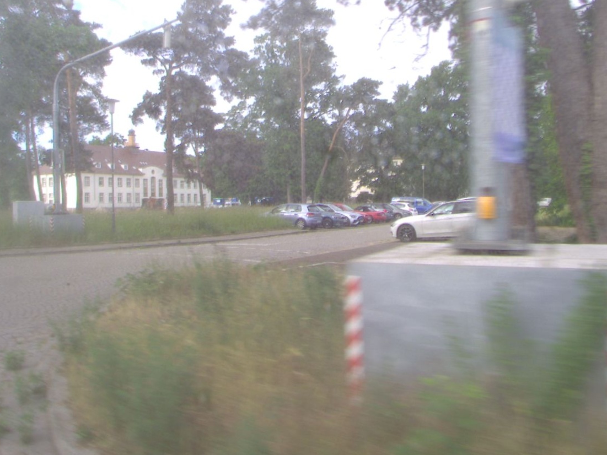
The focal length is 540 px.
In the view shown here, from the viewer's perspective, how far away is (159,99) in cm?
3571

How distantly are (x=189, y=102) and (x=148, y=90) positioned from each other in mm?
5885

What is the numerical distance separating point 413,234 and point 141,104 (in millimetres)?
23531

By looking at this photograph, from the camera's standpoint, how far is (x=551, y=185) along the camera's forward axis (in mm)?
6270

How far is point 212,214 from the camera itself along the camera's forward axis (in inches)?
1002

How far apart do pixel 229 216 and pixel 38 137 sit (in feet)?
166

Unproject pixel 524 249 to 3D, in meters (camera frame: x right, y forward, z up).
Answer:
(1.27, 3.17, -0.12)

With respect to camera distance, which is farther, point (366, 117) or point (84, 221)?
point (366, 117)

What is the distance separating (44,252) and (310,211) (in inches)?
619

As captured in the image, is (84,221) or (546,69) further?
(84,221)

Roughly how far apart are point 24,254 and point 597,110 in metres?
16.4

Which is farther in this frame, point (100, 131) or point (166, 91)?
point (100, 131)

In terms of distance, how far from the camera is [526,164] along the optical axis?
3.60 metres

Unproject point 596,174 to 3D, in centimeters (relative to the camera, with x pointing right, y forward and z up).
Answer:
(343, 646, 61)

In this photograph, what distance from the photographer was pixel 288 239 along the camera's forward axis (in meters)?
22.6

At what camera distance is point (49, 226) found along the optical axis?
19.4 metres

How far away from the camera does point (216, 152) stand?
105 ft

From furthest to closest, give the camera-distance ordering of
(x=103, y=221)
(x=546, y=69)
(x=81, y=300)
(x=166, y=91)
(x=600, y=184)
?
(x=166, y=91) → (x=103, y=221) → (x=81, y=300) → (x=600, y=184) → (x=546, y=69)

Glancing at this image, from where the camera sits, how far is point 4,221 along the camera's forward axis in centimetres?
1946

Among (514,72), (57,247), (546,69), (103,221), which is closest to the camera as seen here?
(514,72)

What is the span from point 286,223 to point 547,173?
24.0 metres

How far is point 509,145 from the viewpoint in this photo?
10.7 ft

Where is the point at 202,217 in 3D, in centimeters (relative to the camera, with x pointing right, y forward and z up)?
(-469, 2471, 45)
